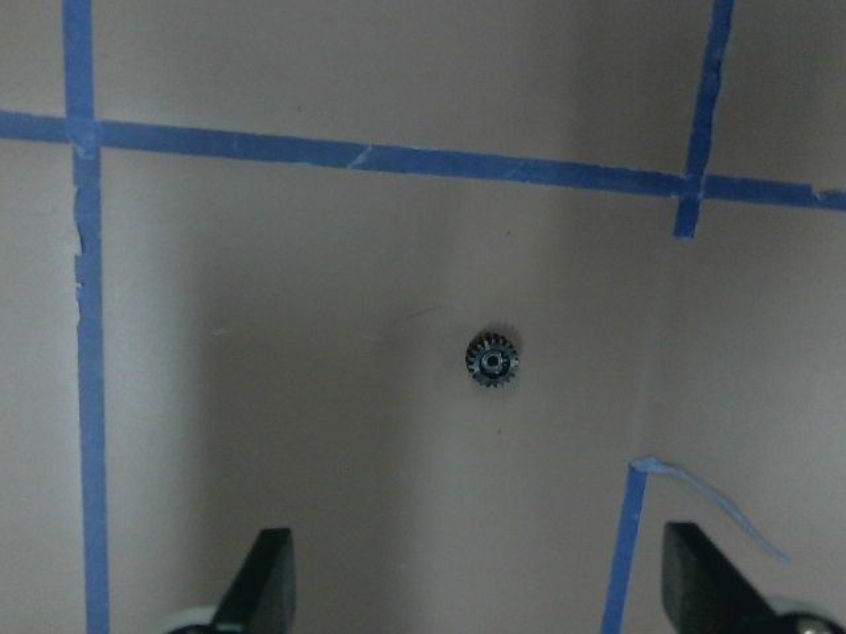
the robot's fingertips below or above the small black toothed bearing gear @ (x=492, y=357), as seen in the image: Below
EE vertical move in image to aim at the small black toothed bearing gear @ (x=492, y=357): Up
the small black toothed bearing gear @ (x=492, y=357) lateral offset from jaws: Right 0.015 meters
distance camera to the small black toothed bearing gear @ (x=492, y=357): 0.263 meters
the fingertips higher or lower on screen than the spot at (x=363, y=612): Higher
